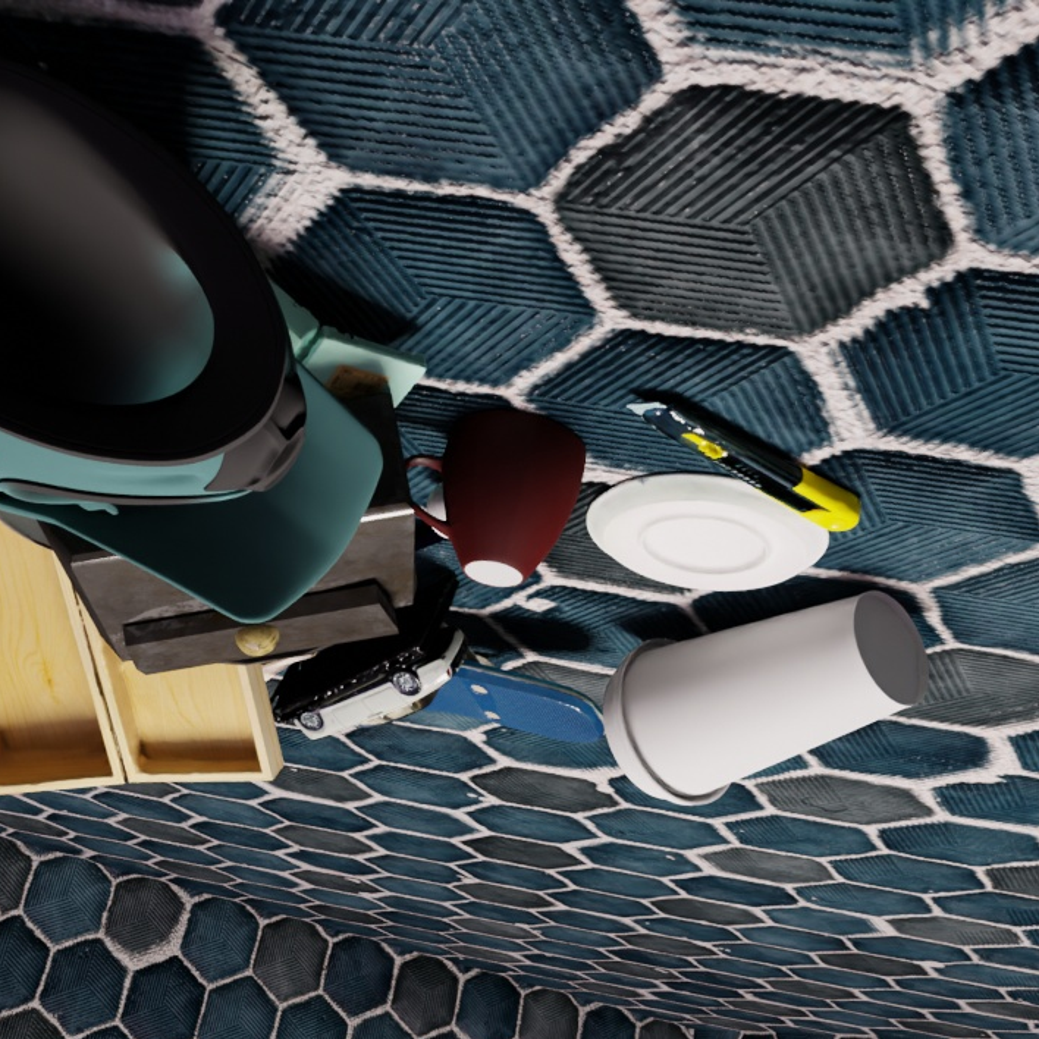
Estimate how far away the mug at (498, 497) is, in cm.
82.0
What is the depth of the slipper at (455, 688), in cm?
114.4
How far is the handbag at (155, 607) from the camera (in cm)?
79.1
